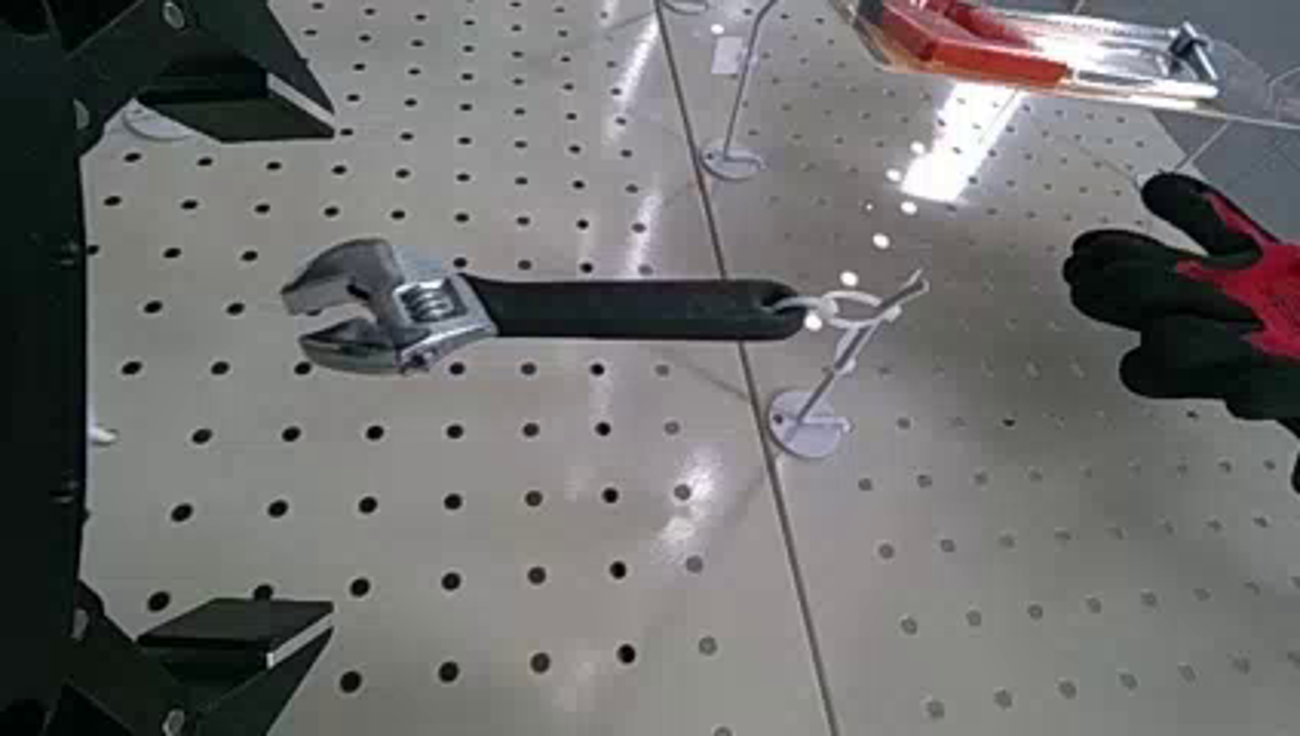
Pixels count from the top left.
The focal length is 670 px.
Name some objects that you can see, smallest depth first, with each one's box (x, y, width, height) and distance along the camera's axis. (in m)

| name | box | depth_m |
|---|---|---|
| black handled adjustable wrench | [282, 239, 524, 135] | 0.177 |
| black and red glove | [1064, 175, 236, 260] | 0.235 |
| white pegboard hook | [767, 270, 162, 190] | 0.289 |
| red tool in package | [831, 0, 469, 126] | 0.330 |
| white pegboard hook | [702, 0, 77, 181] | 0.382 |

